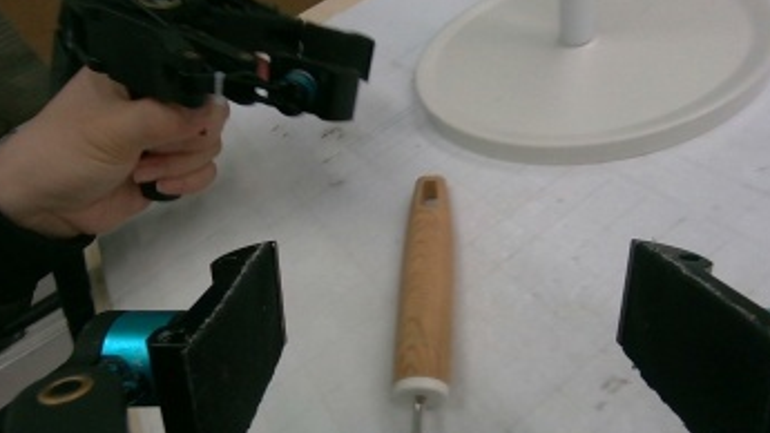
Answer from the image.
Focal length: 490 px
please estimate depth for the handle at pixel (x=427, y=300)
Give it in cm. 19.9cm.
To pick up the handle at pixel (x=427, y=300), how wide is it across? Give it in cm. 2.1cm.
